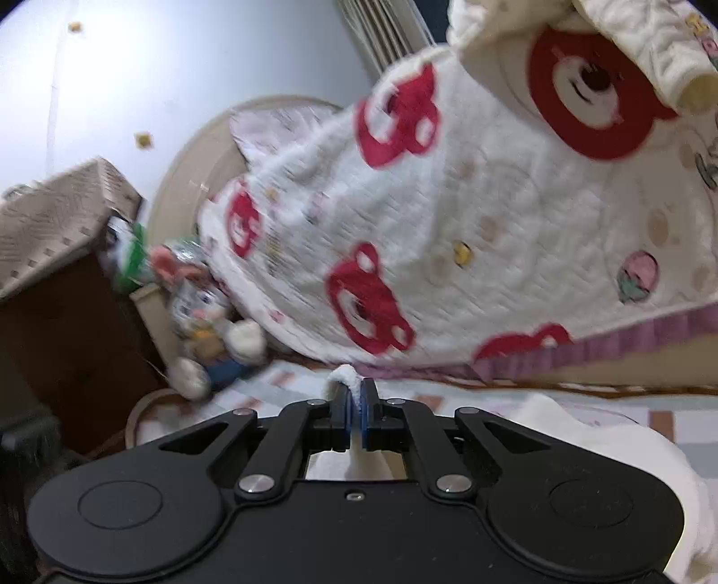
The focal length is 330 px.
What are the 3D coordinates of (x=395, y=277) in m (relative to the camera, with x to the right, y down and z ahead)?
(0.074, -0.057, 0.625)

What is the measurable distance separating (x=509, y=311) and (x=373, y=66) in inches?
101.79

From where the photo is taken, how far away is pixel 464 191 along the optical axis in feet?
1.547

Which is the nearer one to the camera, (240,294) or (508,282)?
(508,282)

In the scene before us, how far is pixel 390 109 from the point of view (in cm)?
52.3

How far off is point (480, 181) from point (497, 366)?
1.051 feet

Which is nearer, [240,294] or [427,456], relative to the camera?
[427,456]

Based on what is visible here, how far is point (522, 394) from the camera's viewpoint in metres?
0.510

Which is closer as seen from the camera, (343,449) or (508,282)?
(343,449)

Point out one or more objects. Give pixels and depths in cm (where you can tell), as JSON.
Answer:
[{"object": "brown cabinet", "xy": [67, 315]}, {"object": "pale wall", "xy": [157, 68], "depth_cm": 113.2}]

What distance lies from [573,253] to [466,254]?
0.579 feet

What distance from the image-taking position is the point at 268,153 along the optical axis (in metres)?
1.383

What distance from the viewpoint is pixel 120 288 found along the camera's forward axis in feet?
2.919

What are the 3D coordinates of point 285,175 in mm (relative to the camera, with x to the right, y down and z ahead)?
(-175, -330, 768)

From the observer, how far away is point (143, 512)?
0.041 m

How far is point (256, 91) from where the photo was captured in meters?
1.537

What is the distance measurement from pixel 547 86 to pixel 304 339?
82.4 cm

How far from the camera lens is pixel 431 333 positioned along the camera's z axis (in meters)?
0.628
